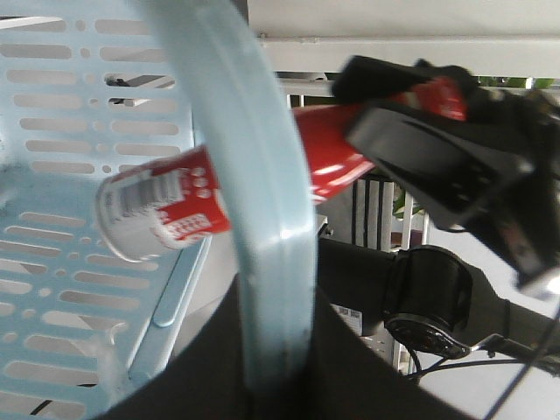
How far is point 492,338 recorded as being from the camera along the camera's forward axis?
41.6 cm

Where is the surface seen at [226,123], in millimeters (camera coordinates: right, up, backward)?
(-7, 11, -69)

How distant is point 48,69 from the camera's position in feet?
0.987

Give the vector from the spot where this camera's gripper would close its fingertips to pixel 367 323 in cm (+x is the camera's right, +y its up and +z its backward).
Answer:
(9.7, -10.3, -31.5)

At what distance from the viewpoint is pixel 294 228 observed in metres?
0.074

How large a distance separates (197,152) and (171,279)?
0.123 meters

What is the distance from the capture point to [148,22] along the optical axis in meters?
0.066

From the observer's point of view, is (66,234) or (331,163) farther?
(66,234)

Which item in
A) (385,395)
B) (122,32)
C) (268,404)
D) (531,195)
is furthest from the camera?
(122,32)

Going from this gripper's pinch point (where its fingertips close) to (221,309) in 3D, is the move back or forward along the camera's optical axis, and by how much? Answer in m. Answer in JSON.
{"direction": "back", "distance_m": 0.030}

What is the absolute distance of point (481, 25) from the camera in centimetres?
96.9

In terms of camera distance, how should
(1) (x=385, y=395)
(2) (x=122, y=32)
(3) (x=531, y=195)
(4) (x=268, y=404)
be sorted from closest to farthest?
1. (1) (x=385, y=395)
2. (4) (x=268, y=404)
3. (3) (x=531, y=195)
4. (2) (x=122, y=32)

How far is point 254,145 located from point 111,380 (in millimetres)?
203

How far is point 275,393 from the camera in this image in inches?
3.15

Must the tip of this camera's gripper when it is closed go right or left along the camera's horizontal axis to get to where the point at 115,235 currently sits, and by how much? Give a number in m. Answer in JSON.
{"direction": "left", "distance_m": 0.074}

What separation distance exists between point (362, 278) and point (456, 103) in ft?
0.893

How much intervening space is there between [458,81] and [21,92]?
289 mm

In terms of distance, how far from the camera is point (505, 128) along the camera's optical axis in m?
0.201

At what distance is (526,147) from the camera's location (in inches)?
7.52

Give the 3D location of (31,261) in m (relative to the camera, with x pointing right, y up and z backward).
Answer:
(-0.161, -0.048, -0.294)

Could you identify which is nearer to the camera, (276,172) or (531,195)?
(276,172)

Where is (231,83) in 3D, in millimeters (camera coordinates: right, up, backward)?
(-6, 17, -68)

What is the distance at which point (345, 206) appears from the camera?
103.7 centimetres

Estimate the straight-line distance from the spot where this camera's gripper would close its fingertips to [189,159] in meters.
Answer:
0.091

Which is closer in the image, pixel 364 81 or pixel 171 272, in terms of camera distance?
pixel 364 81

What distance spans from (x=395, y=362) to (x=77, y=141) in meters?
0.420
